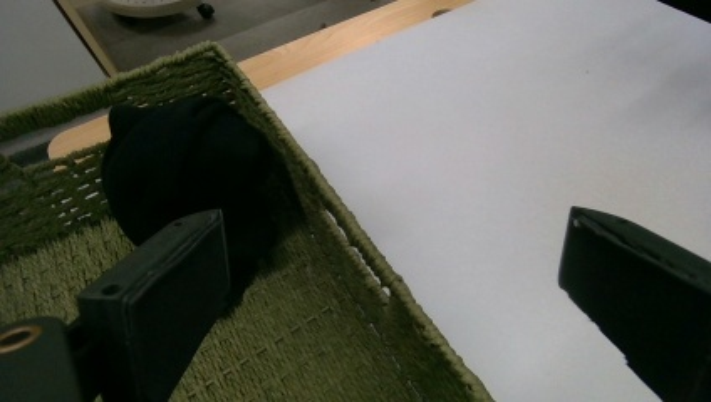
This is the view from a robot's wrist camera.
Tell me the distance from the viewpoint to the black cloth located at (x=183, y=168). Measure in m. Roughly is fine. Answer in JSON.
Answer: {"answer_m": 0.22}
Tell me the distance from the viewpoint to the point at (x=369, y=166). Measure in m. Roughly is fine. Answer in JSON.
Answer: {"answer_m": 0.36}
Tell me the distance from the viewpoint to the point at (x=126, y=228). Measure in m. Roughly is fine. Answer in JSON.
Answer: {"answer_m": 0.24}
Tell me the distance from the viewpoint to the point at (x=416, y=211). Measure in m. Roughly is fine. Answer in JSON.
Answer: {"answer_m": 0.33}
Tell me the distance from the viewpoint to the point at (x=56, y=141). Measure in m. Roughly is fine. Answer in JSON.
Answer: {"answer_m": 0.41}
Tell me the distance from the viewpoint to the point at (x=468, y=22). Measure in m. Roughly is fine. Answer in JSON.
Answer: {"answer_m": 0.51}
